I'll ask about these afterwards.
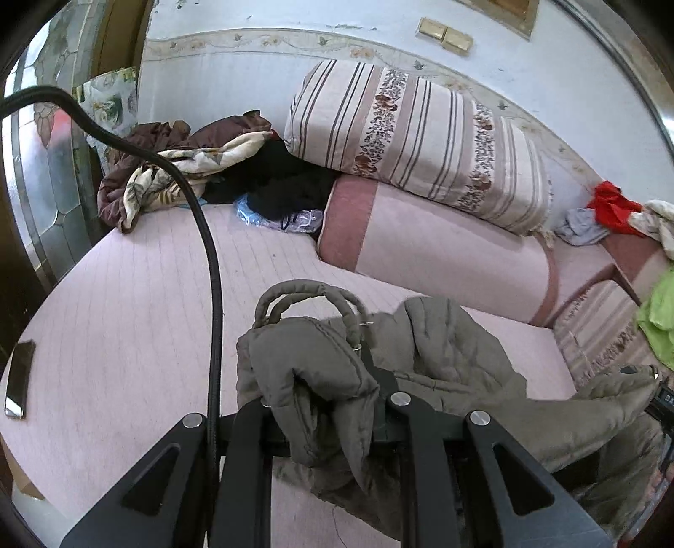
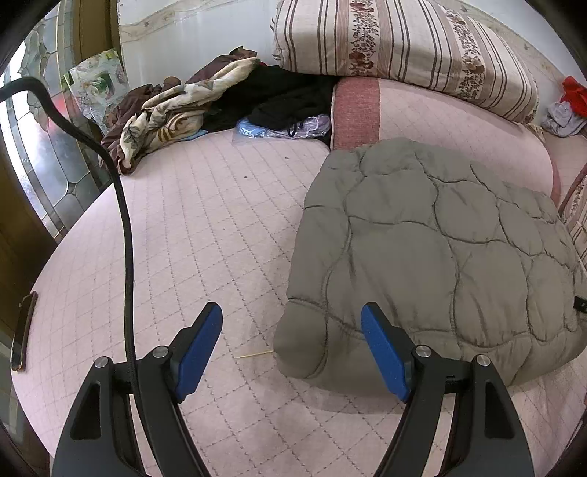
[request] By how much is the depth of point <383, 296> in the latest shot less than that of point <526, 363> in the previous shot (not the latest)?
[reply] 402 mm
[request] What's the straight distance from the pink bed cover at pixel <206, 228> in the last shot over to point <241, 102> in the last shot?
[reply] ~439 mm
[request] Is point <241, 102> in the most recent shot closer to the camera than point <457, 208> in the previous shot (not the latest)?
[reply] Yes
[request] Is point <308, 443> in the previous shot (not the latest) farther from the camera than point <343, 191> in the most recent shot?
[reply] No
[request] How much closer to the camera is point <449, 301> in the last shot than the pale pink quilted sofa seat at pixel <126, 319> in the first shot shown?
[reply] 225 mm
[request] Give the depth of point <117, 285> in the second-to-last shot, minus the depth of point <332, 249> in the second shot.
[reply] 221 mm
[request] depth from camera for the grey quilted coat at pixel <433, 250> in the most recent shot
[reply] ~153 mm
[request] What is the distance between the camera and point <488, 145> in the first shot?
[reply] ~534 mm
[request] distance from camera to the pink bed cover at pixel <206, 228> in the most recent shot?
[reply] ~309 mm
